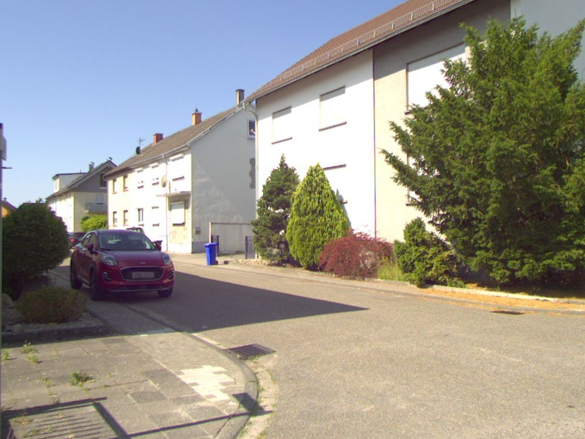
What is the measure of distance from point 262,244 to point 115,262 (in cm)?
921

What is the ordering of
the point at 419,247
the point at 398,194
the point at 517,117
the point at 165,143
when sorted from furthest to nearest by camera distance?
the point at 165,143 → the point at 398,194 → the point at 419,247 → the point at 517,117

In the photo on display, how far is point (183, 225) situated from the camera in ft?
105

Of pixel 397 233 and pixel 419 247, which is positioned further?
pixel 397 233

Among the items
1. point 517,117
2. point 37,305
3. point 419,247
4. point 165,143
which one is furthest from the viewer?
point 165,143

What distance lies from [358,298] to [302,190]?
24.7 ft

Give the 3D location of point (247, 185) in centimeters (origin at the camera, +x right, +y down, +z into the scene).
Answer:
(-291, -208, 3302)

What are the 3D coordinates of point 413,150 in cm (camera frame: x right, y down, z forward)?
(284, -157, 1242)

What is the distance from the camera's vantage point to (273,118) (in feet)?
75.1

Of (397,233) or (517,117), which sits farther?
(397,233)

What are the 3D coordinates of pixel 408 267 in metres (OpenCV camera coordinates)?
(3.06, 1.22, 13.90)

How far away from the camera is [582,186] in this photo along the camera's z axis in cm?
975

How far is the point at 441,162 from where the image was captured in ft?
37.1

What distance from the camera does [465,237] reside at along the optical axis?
12.0m

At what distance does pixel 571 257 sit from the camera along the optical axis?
33.9ft

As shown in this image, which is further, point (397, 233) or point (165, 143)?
point (165, 143)

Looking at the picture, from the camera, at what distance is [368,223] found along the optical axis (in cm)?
1766

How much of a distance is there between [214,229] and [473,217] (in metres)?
18.7

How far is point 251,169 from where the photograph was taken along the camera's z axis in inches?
1306

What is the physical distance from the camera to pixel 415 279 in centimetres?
1357

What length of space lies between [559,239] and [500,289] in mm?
1777

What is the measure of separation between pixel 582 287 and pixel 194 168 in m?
23.7

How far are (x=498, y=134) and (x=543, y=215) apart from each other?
153 inches
